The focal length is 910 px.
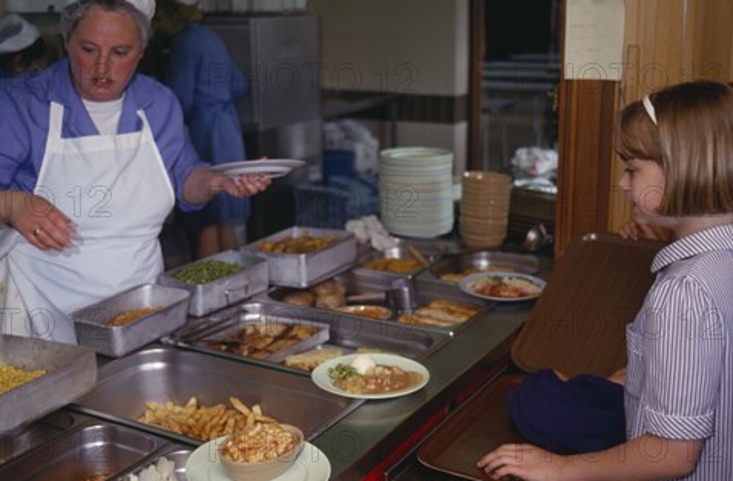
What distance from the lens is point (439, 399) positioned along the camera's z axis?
1861 mm

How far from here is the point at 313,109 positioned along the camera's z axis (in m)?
5.18

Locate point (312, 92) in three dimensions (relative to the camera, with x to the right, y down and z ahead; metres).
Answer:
(-0.31, -0.84, 5.17)

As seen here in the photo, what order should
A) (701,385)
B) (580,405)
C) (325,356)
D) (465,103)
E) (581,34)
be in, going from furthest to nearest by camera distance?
(465,103) → (581,34) → (325,356) → (580,405) → (701,385)

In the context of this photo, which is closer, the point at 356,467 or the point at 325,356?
the point at 356,467

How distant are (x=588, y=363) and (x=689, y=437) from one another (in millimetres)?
740

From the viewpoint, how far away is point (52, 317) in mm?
2298

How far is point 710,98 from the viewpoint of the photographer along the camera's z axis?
4.75ft

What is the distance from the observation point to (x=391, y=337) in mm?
2261

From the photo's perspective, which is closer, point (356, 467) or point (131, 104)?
point (356, 467)

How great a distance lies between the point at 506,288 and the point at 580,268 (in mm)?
215

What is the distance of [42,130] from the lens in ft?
7.41

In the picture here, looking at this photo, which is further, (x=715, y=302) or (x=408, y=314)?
(x=408, y=314)

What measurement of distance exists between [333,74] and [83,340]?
381cm

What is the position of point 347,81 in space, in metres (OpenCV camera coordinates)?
(-0.12, -0.97, 5.57)

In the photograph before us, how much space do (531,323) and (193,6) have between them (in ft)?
9.43

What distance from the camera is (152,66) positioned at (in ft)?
15.9

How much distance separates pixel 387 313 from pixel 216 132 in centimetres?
227

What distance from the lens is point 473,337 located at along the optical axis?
7.22 feet

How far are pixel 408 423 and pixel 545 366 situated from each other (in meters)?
0.54

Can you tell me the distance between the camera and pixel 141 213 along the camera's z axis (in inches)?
94.0

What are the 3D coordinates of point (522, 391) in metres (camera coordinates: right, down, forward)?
(0.32, 0.31, 1.86)

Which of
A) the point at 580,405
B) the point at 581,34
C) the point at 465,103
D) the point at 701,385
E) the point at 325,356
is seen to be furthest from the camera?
the point at 465,103
